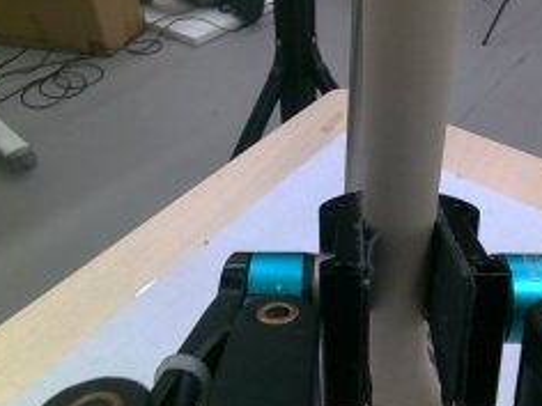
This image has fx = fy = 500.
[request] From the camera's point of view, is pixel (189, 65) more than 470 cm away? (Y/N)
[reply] N
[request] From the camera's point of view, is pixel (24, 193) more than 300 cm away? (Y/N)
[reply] N
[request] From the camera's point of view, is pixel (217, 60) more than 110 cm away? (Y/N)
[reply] Y
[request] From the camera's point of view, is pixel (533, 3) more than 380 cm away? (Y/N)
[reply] N
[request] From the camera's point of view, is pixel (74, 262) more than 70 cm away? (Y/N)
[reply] Y
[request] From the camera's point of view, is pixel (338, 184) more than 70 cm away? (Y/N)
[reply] N
